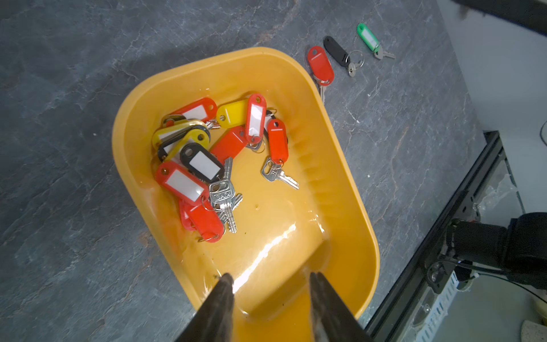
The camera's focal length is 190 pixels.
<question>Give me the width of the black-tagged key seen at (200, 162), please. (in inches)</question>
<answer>0.9 inches or so.</answer>
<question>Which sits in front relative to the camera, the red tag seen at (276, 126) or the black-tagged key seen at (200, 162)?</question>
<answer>The black-tagged key, I think.</answer>
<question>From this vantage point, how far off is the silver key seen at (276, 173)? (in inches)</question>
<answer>Estimated at 8.7 inches.</answer>
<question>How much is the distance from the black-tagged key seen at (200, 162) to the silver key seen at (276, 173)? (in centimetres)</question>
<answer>I'd say 8.6 centimetres.</answer>
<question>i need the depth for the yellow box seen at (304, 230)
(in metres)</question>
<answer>I'd estimate 0.235 metres.</answer>
